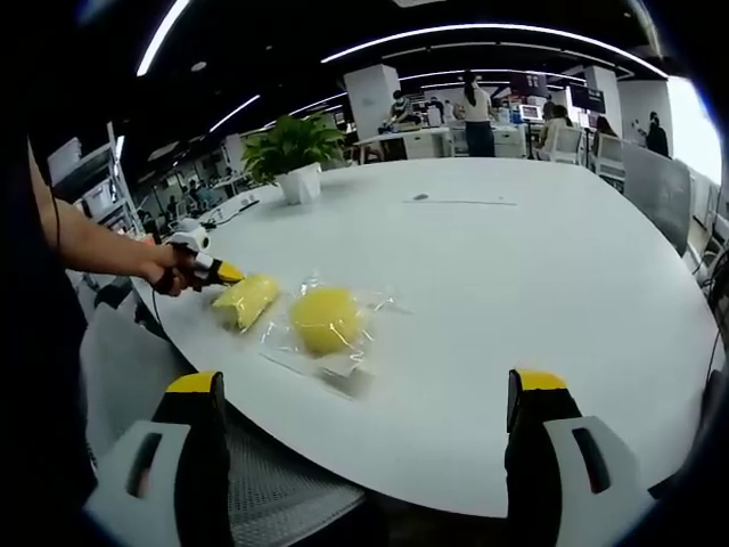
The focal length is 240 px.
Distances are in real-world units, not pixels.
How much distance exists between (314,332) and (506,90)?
8037 mm

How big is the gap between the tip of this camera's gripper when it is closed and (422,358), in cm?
11.7

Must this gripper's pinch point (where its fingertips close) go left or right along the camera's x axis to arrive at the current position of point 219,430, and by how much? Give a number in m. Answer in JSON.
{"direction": "left", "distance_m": 0.069}

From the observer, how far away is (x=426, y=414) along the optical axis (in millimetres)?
178

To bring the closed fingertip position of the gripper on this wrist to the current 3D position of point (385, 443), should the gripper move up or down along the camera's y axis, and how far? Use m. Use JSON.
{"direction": "down", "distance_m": 0.092}

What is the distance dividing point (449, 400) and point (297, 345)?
188 millimetres

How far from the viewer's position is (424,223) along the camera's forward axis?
0.474 meters

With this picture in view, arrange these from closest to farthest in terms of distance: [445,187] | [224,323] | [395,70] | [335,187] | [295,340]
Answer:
1. [295,340]
2. [224,323]
3. [445,187]
4. [335,187]
5. [395,70]

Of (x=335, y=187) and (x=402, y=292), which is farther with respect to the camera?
(x=335, y=187)

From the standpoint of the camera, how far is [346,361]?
0.231 metres

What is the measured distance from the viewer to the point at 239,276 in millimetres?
388

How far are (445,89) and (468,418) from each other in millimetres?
7409

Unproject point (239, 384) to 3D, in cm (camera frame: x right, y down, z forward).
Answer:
(-15.5, 14.2, 24.0)

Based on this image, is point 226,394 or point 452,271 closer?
point 226,394

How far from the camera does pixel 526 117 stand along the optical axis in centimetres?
210.2

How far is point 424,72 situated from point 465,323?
6.939m

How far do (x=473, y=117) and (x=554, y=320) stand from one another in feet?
8.897

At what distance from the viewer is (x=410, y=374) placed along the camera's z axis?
0.711ft

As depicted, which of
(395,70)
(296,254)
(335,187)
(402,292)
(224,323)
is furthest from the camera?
(395,70)

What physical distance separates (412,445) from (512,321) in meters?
0.170

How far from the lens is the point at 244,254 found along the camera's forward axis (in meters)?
0.572

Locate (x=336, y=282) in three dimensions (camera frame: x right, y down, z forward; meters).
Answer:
(-0.047, 0.021, 0.376)

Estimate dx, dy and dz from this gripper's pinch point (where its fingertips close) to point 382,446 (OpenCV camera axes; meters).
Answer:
(0.002, 0.094, 0.034)

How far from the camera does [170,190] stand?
4.485 metres

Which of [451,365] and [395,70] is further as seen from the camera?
[395,70]

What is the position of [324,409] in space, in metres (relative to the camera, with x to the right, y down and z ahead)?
(-0.041, 0.137, 0.202)

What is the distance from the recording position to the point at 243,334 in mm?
318
